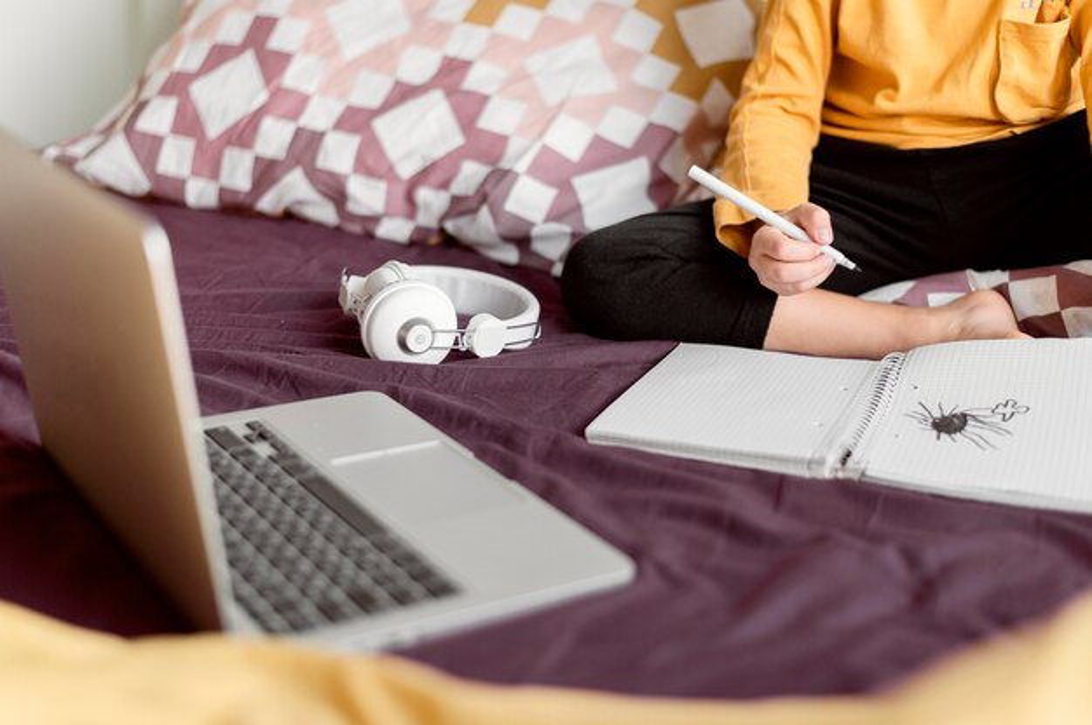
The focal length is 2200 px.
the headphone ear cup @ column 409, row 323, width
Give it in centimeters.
roughly 8 cm
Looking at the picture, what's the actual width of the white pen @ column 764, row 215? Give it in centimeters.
roughly 1 cm
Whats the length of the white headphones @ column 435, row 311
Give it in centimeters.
roughly 17 cm
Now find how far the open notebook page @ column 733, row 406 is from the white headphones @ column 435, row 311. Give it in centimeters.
roughly 29 cm
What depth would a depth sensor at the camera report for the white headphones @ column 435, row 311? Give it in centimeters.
roughly 185 cm
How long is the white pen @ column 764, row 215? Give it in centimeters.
roughly 16 cm
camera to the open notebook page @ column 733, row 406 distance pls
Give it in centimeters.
roughly 171 cm
